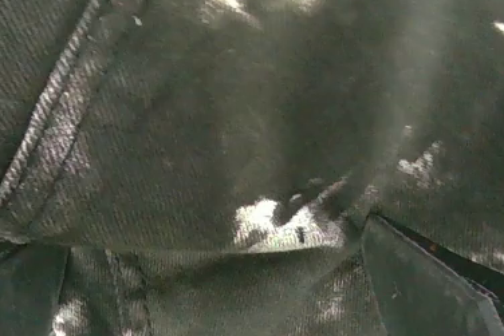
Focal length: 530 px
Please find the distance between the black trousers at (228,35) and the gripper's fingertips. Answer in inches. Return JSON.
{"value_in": 2.4}
